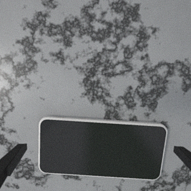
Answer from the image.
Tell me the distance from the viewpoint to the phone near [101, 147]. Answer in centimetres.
Around 20.4 centimetres.
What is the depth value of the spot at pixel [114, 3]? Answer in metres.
It's 0.183 metres away.
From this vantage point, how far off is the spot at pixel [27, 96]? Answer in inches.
It's 7.8 inches away.
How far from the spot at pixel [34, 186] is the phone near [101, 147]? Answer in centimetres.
Just about 10.1 centimetres.
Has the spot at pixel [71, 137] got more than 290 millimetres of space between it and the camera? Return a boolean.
false
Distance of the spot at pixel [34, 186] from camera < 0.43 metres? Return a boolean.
true
